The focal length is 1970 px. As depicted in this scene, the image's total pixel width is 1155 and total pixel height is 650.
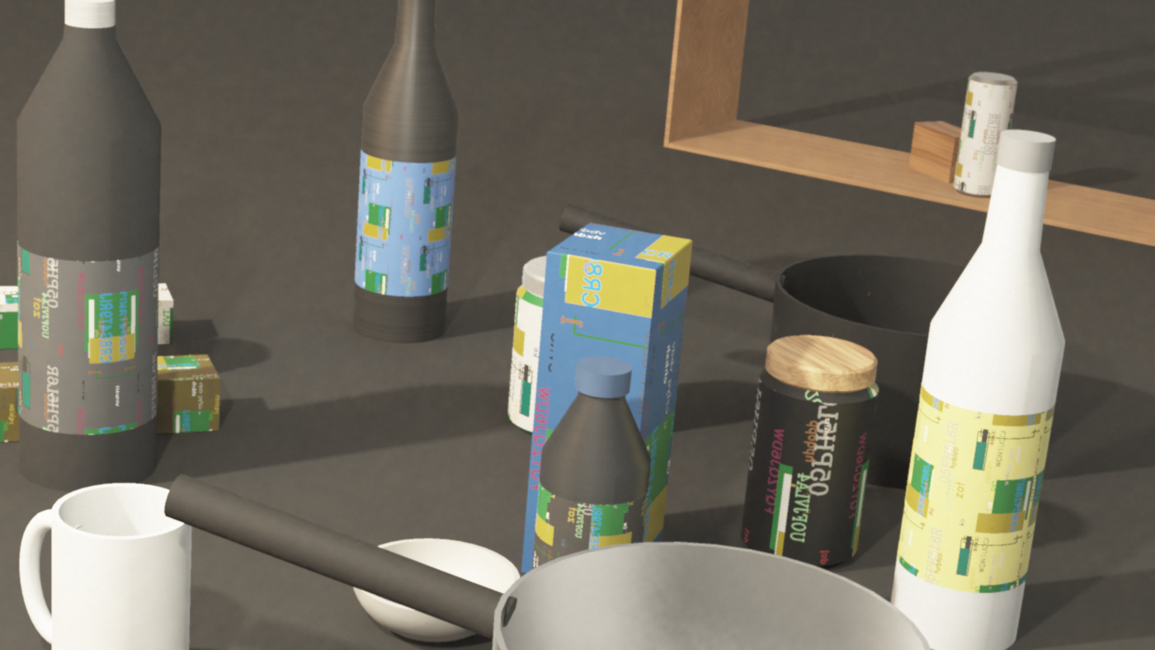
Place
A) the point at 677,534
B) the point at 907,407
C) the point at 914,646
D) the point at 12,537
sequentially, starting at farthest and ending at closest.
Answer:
1. the point at 907,407
2. the point at 677,534
3. the point at 12,537
4. the point at 914,646

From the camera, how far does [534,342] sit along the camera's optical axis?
4.590 ft

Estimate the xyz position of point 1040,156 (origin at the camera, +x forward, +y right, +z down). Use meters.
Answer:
(1.083, 0.254, -0.093)

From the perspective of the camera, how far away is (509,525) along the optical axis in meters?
1.274

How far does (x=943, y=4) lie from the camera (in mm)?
3690

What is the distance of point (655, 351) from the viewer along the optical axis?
45.49 inches

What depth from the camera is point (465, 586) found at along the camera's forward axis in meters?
0.916

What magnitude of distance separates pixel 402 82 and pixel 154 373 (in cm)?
36.6

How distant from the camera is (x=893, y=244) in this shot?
2.015m

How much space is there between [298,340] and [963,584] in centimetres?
64.6

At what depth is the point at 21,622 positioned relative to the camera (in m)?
1.095

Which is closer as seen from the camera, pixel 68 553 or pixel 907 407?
pixel 68 553

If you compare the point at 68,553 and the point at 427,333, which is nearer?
the point at 68,553

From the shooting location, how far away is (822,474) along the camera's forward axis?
121.8 centimetres

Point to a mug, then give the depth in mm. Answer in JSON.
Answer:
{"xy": [110, 571], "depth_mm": 953}

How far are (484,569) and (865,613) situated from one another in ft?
0.923

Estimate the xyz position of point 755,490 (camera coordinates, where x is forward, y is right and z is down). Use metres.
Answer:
(1.244, 0.112, 0.104)

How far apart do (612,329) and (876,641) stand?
0.901 ft
